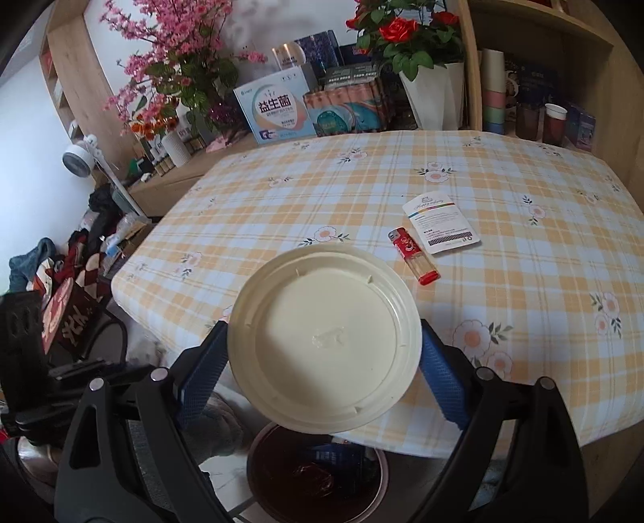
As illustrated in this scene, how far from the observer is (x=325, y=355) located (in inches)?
4.39

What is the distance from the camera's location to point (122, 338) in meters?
1.01

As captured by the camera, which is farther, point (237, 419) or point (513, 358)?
point (237, 419)

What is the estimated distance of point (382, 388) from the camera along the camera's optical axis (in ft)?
0.32

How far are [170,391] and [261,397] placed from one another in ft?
0.15

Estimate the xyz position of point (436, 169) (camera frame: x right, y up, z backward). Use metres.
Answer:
(0.195, 0.151, -0.375)

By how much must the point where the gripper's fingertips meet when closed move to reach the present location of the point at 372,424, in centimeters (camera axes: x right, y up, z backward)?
(4.1, -10.7, -4.6)

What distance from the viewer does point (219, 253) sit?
1.266 ft

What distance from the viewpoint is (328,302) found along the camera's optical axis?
124 millimetres

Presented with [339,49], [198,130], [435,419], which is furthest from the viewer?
[198,130]

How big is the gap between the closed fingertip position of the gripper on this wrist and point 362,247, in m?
0.19

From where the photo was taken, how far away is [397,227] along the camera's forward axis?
1.020 feet

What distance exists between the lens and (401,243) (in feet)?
0.92

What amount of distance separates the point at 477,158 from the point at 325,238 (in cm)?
32.8

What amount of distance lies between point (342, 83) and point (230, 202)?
0.49m

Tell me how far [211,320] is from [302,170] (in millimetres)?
347

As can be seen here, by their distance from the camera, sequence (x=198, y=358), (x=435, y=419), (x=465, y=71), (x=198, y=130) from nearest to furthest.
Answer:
(x=198, y=358)
(x=435, y=419)
(x=465, y=71)
(x=198, y=130)

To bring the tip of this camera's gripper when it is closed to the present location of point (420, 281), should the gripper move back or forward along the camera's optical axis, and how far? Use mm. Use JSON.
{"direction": "forward", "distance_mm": 115}

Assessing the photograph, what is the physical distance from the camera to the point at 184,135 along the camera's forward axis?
3.604ft

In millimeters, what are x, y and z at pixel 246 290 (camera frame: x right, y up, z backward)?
(-39, -17, -122)

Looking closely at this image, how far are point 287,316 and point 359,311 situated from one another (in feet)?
0.12

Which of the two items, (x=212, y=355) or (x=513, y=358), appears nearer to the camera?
(x=212, y=355)

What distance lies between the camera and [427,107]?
18.66 inches

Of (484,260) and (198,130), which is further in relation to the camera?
(198,130)

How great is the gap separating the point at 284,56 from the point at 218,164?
1.428 feet

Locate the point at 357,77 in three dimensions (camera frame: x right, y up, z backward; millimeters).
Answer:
(100, 524, -579)

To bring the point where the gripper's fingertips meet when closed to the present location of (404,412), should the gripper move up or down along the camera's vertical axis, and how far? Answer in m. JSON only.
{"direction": "down", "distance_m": 0.094}
